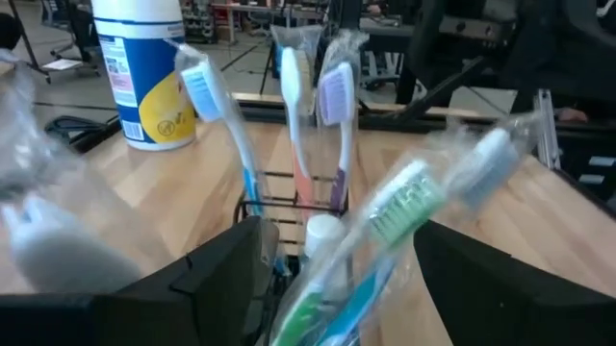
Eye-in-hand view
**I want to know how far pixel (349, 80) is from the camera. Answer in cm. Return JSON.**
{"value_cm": 16.6}

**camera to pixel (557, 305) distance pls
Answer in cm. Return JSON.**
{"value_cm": 5.3}

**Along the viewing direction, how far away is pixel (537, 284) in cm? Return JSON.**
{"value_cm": 6.2}

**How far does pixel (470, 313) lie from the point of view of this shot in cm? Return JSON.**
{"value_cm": 7.7}

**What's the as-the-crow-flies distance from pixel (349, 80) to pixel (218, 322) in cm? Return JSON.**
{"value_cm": 13.4}

